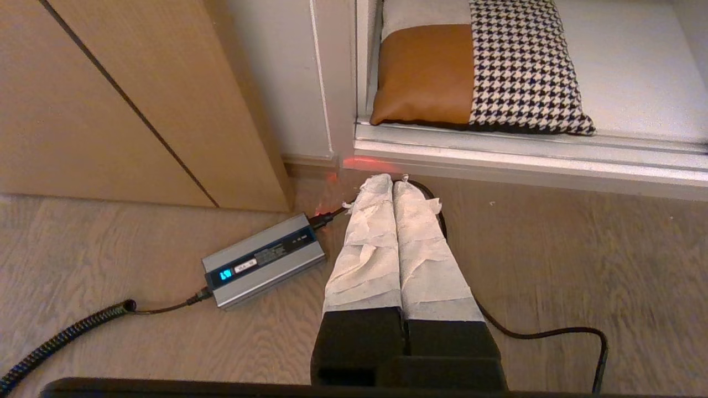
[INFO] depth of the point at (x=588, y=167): 28.9 inches
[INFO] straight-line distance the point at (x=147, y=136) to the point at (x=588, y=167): 32.3 inches
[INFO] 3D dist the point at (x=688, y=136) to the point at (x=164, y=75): 38.9 inches
